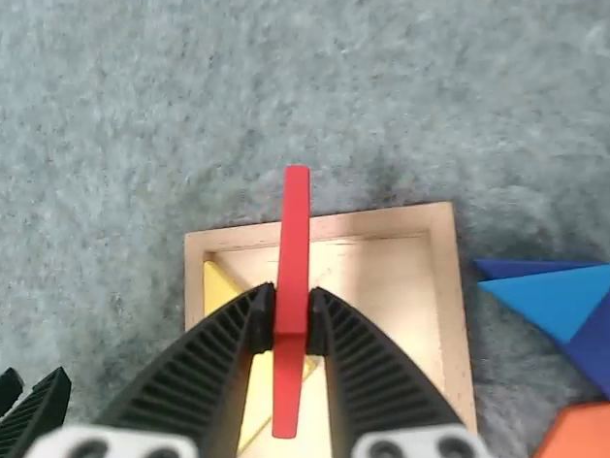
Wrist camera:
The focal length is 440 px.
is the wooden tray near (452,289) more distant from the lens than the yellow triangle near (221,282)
No.

